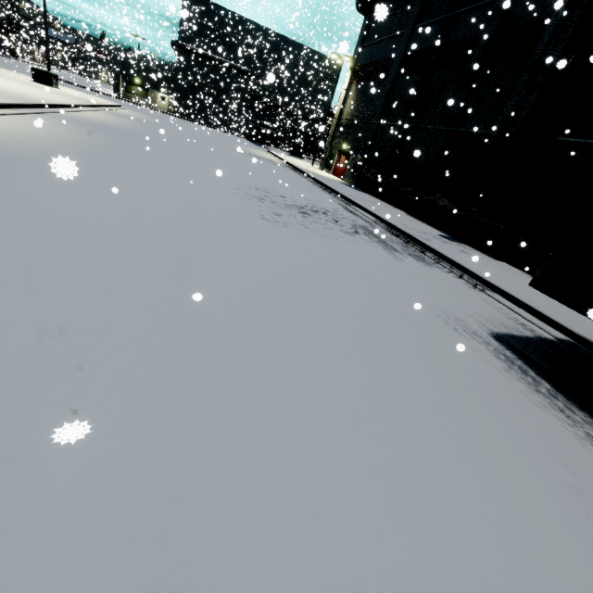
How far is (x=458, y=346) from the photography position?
15.3 feet

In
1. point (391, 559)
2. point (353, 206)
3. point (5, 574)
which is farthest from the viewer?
point (353, 206)

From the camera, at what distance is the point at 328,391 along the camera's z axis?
3.20m

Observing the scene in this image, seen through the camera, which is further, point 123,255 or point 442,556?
point 123,255

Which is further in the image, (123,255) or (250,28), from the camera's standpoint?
(250,28)

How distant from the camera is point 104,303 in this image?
11.2ft

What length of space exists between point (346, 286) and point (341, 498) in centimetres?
413

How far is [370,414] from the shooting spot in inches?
121

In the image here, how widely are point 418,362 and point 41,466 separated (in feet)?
13.4

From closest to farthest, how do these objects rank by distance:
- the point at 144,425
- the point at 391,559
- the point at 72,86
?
the point at 391,559
the point at 144,425
the point at 72,86

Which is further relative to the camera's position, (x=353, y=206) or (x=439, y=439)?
(x=353, y=206)

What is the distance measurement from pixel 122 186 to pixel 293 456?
25.5ft

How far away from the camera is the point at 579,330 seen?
6.98m

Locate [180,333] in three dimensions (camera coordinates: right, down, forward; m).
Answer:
(-1.31, 0.41, 3.33)

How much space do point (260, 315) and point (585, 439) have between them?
4.49 meters

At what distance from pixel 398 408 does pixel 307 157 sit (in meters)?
54.1

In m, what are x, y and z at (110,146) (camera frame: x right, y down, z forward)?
(-7.10, -5.72, 11.34)

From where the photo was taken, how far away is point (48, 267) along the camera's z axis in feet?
12.1

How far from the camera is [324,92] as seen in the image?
167 ft

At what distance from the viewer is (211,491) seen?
2.03 meters

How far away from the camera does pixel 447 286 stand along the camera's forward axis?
26.5ft

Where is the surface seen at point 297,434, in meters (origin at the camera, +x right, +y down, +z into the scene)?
(0.01, 1.22, 2.63)

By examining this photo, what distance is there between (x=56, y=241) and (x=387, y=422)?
5.02 metres
